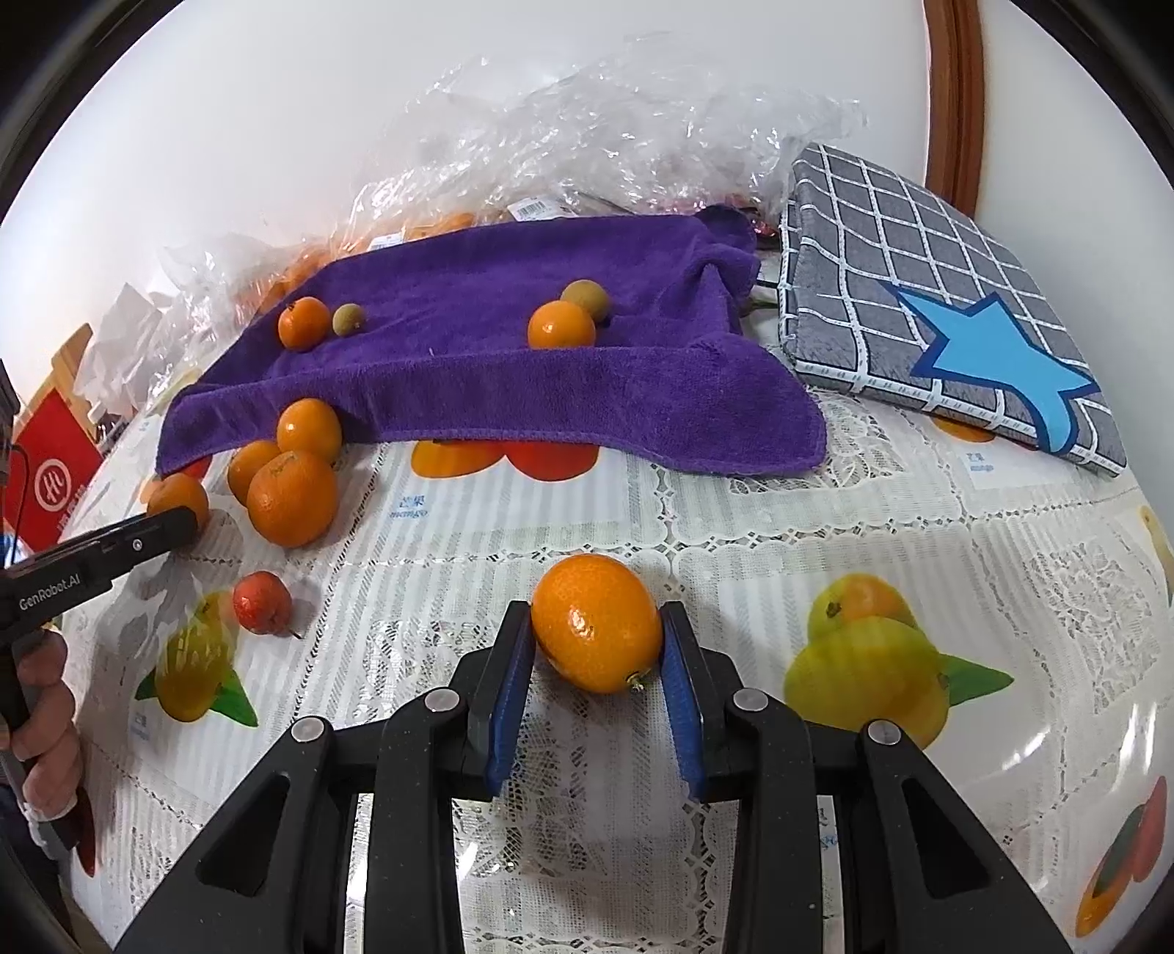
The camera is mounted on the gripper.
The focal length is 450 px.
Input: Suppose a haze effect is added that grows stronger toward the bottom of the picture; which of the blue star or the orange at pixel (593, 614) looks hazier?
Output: the orange
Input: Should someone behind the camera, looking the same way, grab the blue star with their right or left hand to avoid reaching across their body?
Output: right
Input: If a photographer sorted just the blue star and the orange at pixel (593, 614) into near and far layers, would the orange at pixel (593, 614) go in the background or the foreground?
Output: the foreground
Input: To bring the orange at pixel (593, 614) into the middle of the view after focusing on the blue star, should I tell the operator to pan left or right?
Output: left
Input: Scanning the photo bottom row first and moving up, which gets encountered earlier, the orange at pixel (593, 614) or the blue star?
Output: the orange
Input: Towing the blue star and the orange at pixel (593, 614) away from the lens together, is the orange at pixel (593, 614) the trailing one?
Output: yes
